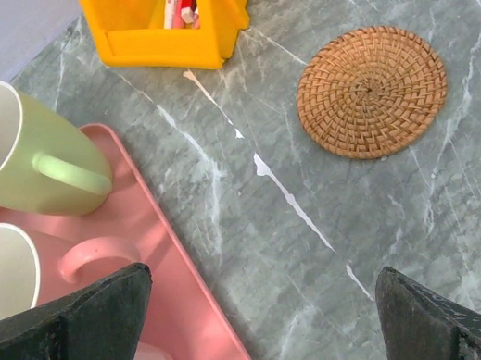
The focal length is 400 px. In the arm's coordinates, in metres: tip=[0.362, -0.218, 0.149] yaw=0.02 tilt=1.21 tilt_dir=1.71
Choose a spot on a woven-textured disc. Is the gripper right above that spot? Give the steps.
Woven-textured disc: pixel (372, 90)
Spot straight below the gripper: (326, 307)
Error right in the picture ≈ 0.041 m
Error up in the picture ≈ 0.154 m
Picture right, in the arm's axes = (cos(yaw), sin(yaw)) = (cos(0.02), sin(0.02)) = (1.000, 0.020)
Picture up, in the arm's axes = (-sin(yaw), cos(yaw)) = (-0.020, 1.000)
Move = error right × picture right + error up × picture up = 0.041 × (1.000, 0.020) + 0.154 × (-0.020, 1.000) = (0.038, 0.155) m
New position = tip + move = (0.362, -0.218) + (0.038, 0.155) = (0.400, -0.063) m
Length of the move = √(0.038² + 0.155²) = 0.160 m
Lined up (within 0.02 m)? 0.160 ≥ 0.02, so no
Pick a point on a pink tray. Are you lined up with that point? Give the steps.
Pink tray: pixel (189, 330)
Spot straight below the gripper: (326, 307)
Error right in the picture ≈ -0.100 m
Error up in the picture ≈ -0.014 m
Picture right, in the arm's axes = (cos(yaw), sin(yaw)) = (cos(0.02), sin(0.02)) = (1.000, 0.020)
Picture up, in the arm's axes = (-sin(yaw), cos(yaw)) = (-0.020, 1.000)
Move = error right × picture right + error up × picture up = -0.100 × (1.000, 0.020) + (-0.014) × (-0.020, 1.000) = (-0.100, -0.016) m
New position = tip + move = (0.362, -0.218) + (-0.100, -0.016) = (0.262, -0.234) m
Length of the move = √((-0.100)² + (-0.016)²) = 0.101 m
Lined up (within 0.02 m)? 0.101 ≥ 0.02, so no
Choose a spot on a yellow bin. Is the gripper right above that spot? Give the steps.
Yellow bin: pixel (134, 43)
Spot straight below the gripper: (326, 307)
Error right in the picture ≈ -0.144 m
Error up in the picture ≈ 0.212 m
Picture right, in the arm's axes = (cos(yaw), sin(yaw)) = (cos(0.02), sin(0.02)) = (1.000, 0.020)
Picture up, in the arm's axes = (-sin(yaw), cos(yaw)) = (-0.020, 1.000)
Move = error right × picture right + error up × picture up = -0.144 × (1.000, 0.020) + 0.212 × (-0.020, 1.000) = (-0.148, 0.209) m
New position = tip + move = (0.362, -0.218) + (-0.148, 0.209) = (0.214, -0.009) m
Length of the move = √((-0.148)² + 0.209²) = 0.256 m
Lined up (within 0.02 m)? 0.256 ≥ 0.02, so no
